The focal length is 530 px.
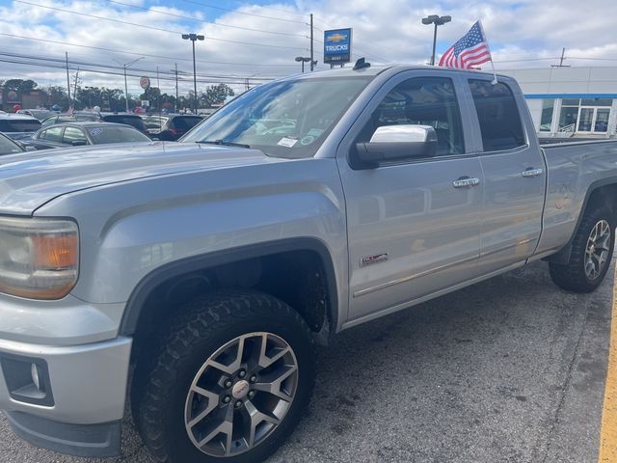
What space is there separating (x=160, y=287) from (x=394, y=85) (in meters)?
1.78

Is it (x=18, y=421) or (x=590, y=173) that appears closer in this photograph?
(x=18, y=421)

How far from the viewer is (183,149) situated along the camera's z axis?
291 centimetres

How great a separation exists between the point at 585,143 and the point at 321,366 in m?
2.96

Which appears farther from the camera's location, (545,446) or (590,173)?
(590,173)

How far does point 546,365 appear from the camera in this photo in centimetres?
351

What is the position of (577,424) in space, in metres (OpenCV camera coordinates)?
(1.45, 1.04, 2.84)

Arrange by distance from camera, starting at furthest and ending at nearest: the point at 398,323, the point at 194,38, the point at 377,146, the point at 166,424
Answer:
the point at 194,38 → the point at 398,323 → the point at 377,146 → the point at 166,424

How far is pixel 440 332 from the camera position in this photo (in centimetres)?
405

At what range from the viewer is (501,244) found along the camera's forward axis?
3.66 m

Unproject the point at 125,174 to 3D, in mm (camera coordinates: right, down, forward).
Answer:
(-759, -238, 2184)

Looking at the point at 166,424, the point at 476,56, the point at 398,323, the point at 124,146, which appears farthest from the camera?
the point at 476,56

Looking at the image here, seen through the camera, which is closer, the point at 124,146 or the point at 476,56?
the point at 124,146

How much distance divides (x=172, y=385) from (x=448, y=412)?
163 centimetres

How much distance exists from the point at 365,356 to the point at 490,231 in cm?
120

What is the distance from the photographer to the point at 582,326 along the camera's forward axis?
4.18m

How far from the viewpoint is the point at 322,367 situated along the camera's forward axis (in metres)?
3.52

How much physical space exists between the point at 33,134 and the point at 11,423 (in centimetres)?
1180

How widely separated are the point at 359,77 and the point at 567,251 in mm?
2627

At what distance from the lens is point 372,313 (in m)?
3.02

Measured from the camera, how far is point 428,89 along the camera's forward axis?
332cm

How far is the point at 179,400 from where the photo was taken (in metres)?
2.15

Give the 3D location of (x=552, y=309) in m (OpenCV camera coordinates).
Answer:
(2.12, 0.67, 4.56)
